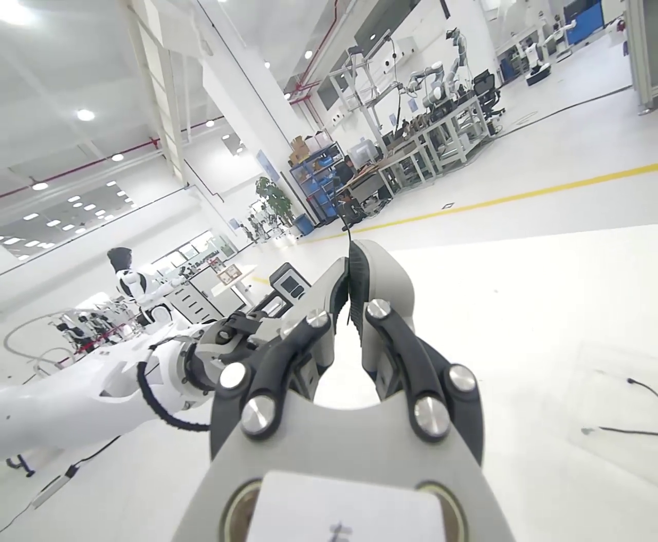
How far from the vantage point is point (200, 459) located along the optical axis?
1.408 metres

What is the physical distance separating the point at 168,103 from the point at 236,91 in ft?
6.671

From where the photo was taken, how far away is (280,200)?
5.634 meters

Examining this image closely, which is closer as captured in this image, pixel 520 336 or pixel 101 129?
pixel 520 336

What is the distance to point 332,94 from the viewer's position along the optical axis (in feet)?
20.382

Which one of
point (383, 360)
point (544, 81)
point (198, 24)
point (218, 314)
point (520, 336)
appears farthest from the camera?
point (544, 81)

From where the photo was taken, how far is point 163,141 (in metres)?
6.234

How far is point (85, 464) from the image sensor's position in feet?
6.838

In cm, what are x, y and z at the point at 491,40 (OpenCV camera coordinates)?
(296.7, -441.9, 476.2)

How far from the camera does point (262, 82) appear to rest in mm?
4527

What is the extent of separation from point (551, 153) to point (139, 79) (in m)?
7.552

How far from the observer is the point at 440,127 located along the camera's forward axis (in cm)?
366.1

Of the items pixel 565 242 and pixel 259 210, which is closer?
pixel 565 242

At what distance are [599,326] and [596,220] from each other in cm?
160.4

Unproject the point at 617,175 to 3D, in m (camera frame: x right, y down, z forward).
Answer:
(1.832, -0.529, 1.559)

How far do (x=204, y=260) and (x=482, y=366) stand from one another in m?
7.213

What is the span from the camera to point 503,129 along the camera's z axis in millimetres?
3899

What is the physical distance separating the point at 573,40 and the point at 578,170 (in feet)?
18.106

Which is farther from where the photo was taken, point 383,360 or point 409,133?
point 409,133

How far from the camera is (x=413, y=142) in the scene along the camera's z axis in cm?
394.7

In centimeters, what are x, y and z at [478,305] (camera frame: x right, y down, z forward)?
(24.3, 9.8, 42.7)

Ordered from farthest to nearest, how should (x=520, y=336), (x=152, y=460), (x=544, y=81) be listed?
(x=544, y=81)
(x=152, y=460)
(x=520, y=336)

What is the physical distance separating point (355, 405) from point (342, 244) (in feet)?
10.904
